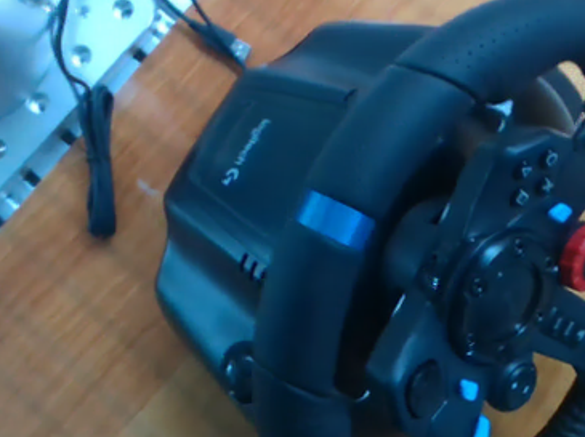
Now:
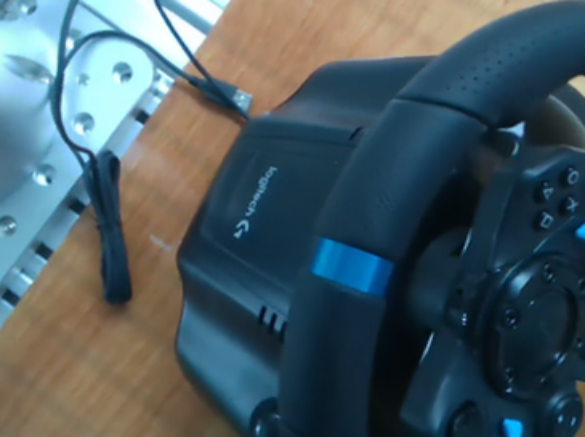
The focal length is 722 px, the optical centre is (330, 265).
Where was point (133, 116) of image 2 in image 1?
[131, 53]
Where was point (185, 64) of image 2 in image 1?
[186, 7]
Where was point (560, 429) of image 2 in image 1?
[512, 395]
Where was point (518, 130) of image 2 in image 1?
[505, 108]
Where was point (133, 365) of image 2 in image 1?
[111, 299]
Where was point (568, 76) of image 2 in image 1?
[557, 60]
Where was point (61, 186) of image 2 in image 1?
[54, 116]
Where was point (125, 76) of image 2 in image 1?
[126, 12]
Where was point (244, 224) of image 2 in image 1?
[233, 172]
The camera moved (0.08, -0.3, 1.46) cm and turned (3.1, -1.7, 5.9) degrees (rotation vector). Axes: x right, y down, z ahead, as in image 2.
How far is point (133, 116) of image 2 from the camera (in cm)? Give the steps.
In image 1: (131, 53)
Lens distortion: small
With the camera's turn undone = (131, 53) rotated by (-3.1, 1.7, -5.9) degrees = (138, 116)
Disparity in x = 138 − 133 = 5 px, too small to triangulate
Depth ≈ 52.3 cm
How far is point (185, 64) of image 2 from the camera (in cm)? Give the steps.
In image 1: (186, 7)
Lens distortion: small
With the camera's turn undone = (186, 7) rotated by (-3.1, 1.7, -5.9) degrees = (187, 66)
Disparity in x = 187 − 185 = 2 px, too small to triangulate
Depth ≈ 52.4 cm
